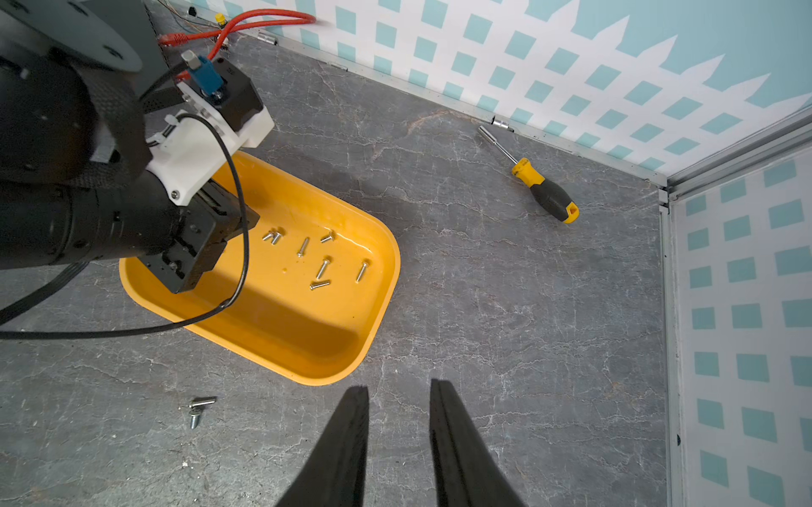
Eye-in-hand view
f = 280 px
Is the screw at 196,410 less than 20 cm from the gripper's fingertips? Return a boolean.
=> False
